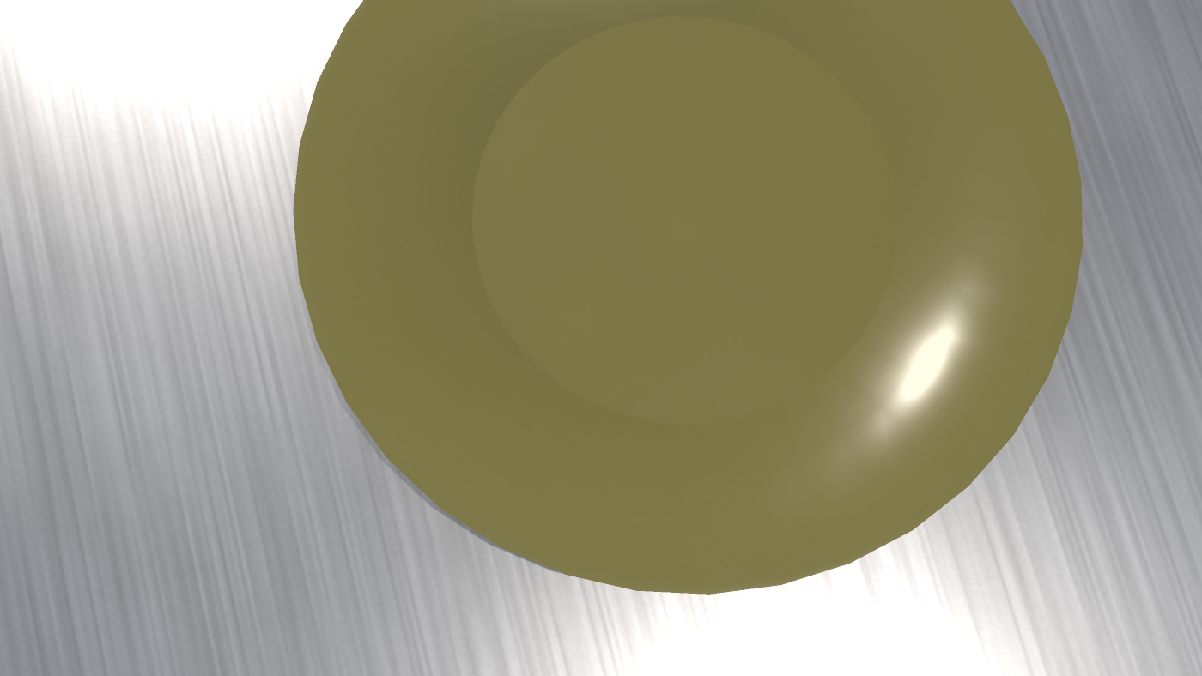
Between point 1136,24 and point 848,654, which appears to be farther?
point 1136,24

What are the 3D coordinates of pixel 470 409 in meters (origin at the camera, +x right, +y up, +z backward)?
(-0.025, -0.014, -0.297)

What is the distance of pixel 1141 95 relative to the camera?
32.2 cm

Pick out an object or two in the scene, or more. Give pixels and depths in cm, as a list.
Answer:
- plate (689,268): 31.0 cm

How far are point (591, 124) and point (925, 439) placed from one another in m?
0.09

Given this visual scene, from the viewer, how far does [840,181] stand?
0.31 m

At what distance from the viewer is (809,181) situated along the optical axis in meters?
0.31

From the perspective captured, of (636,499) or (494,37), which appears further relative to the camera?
(494,37)

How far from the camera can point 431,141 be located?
31.1cm

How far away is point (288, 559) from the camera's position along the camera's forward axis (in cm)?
30.2

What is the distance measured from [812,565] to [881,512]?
0.02 m

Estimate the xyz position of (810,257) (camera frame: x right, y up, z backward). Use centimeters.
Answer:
(4.2, 1.6, -31.1)

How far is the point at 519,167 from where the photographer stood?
1.033 feet

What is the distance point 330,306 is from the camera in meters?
0.30

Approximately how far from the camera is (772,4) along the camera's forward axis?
1.049 ft

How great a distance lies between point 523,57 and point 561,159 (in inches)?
0.89

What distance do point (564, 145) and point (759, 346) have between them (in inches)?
2.23

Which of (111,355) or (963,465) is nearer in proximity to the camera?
(963,465)
